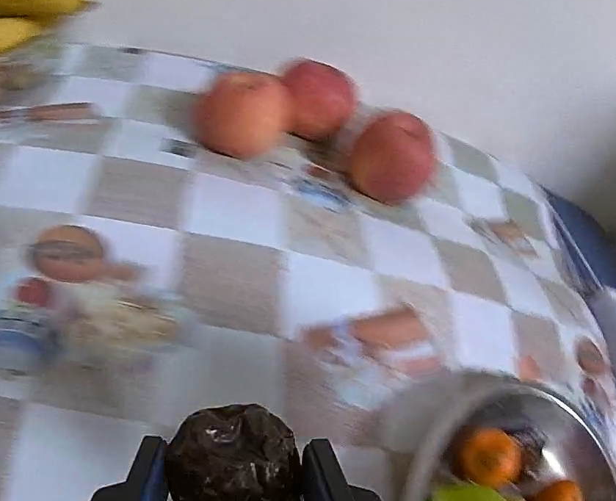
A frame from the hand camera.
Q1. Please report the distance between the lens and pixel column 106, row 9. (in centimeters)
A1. 38.4 centimeters

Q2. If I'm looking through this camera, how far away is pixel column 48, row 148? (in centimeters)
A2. 28.9 centimeters

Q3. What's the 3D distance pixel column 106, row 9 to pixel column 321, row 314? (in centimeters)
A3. 37.3 centimeters

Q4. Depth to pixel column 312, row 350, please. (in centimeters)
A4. 26.5 centimeters

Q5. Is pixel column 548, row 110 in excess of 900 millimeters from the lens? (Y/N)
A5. N

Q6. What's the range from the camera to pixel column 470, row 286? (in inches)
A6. 13.9 inches

